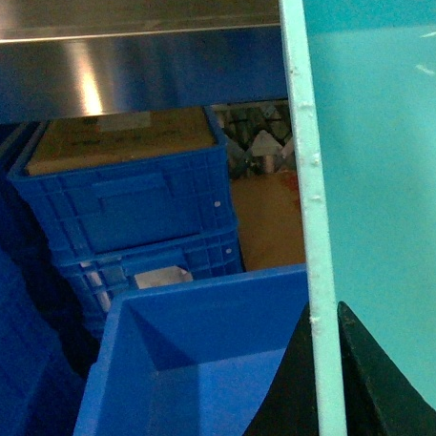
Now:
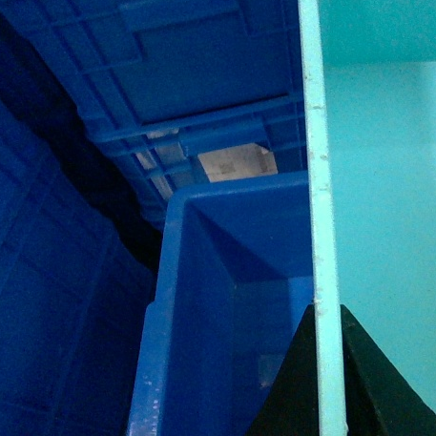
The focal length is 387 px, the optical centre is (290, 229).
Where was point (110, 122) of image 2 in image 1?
[71, 252]
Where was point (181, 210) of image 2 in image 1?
[120, 306]
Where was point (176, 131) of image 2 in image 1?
[119, 258]
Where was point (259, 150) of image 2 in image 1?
[180, 271]
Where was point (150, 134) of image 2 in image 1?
[100, 260]
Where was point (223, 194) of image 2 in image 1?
[150, 295]
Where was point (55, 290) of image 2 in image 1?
[6, 384]
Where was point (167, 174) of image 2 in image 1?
[109, 290]
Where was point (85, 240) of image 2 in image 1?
[34, 345]
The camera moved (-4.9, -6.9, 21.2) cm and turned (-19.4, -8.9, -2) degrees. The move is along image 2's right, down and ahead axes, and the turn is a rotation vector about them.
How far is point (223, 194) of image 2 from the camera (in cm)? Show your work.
Same point in image 1: (150, 295)
Lens distortion: small
With the camera's turn undone = (150, 295) rotated by (19.4, 8.9, 2) degrees = (215, 159)
Disparity in y = 159 - 194 = -35 px
Pixels from centre = 159 - 229 = -70 px
Depth = (focal length × move down - pixels from centre × move ahead) / disparity = (387 × (-6.9) - (-70) × 21.2) / (-35) = (-2670.3 - (-1484)) / (-35) = -1186.3 / (-35) = 33.9 cm
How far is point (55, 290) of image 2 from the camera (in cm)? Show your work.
Same point in image 1: (6, 384)
Lens distortion: small
With the camera's turn undone = (6, 384) rotated by (19.4, 8.9, 2) degrees = (102, 231)
Disparity in y = 231 - 290 = -59 px
Pixels from centre = 231 - 229 = 2 px
Depth = (focal length × move down - pixels from centre × move ahead) / disparity = (387 × (-6.9) - 2 × 21.2) / (-59) = (-2670.3 - 42.4) / (-59) = -2712.7 / (-59) = 46.0 cm
